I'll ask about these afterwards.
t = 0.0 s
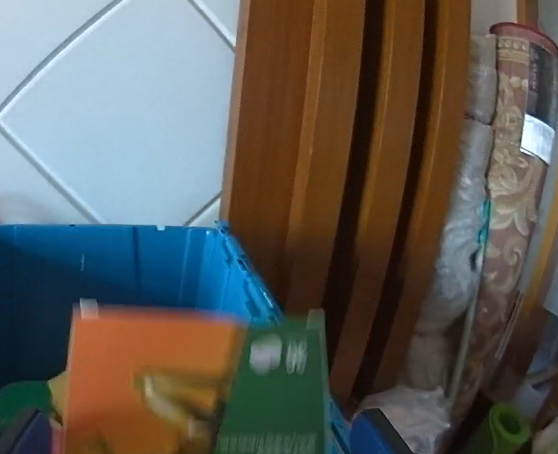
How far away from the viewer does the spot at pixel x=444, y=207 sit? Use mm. 869 millimetres.
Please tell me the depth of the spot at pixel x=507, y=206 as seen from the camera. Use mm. 930 millimetres.
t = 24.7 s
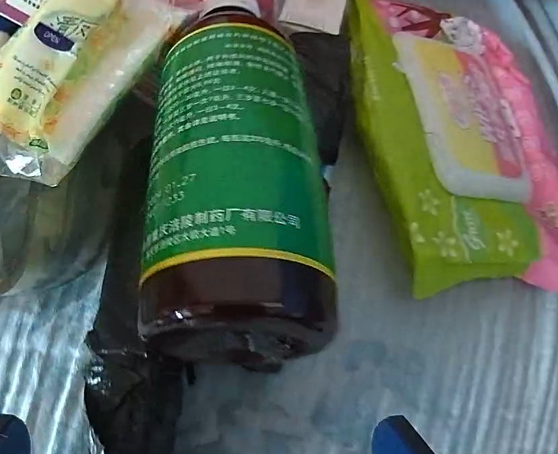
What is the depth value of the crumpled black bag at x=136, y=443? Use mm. 112 millimetres.
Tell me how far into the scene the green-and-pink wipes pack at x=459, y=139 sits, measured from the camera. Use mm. 168 millimetres.
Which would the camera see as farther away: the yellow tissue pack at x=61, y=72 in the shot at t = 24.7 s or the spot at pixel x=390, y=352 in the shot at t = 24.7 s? The spot at pixel x=390, y=352 in the shot at t = 24.7 s.
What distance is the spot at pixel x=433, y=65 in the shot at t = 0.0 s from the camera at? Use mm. 774 millimetres.
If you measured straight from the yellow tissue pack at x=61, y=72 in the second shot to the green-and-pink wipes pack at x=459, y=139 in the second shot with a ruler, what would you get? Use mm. 156 millimetres.
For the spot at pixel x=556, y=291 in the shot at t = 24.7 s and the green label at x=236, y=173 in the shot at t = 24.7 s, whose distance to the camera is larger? The spot at pixel x=556, y=291 in the shot at t = 24.7 s.
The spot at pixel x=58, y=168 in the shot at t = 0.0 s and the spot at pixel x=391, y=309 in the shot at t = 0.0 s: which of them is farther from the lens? The spot at pixel x=391, y=309 in the shot at t = 0.0 s.
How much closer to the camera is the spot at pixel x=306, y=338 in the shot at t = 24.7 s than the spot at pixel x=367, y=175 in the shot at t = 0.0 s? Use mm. 681 millimetres.
